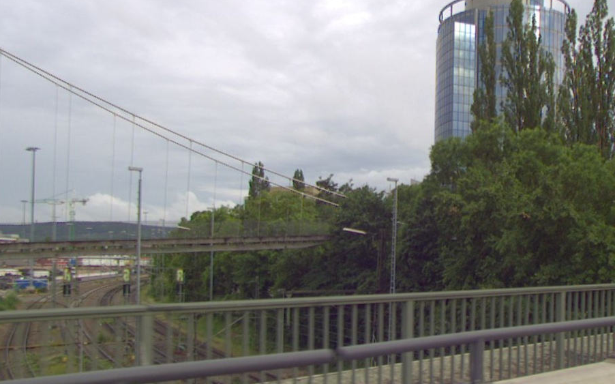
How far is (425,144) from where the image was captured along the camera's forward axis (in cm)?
4550

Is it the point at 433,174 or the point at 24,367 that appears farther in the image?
the point at 24,367

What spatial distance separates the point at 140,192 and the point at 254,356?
25.8m

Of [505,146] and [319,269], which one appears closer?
[505,146]

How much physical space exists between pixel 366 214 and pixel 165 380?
1883 centimetres

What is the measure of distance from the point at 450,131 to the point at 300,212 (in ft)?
106

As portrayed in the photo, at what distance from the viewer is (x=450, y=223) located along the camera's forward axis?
42961mm

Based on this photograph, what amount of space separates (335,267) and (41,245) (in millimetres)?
23131

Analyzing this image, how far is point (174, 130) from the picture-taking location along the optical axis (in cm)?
4767

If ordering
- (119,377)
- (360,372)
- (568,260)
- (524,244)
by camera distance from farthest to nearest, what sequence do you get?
(119,377), (360,372), (524,244), (568,260)

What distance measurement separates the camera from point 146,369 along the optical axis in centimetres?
5421

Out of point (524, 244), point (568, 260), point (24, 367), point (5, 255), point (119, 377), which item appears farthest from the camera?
point (24, 367)

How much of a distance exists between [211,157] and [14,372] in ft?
74.7

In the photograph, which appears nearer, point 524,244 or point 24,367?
point 524,244

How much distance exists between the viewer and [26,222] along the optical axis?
43.6m

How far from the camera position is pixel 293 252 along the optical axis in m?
61.3

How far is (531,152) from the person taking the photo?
41678mm

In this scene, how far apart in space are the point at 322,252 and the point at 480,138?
19.4 m

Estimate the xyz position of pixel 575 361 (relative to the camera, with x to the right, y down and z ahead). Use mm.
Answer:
(2985, 1796, 7188)

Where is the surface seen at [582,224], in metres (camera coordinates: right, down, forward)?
(12.64, 1.43, 30.12)

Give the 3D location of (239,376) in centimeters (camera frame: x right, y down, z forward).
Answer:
(-516, 1372, 5170)

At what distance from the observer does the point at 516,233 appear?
105 ft

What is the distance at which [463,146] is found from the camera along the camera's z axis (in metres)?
42.2
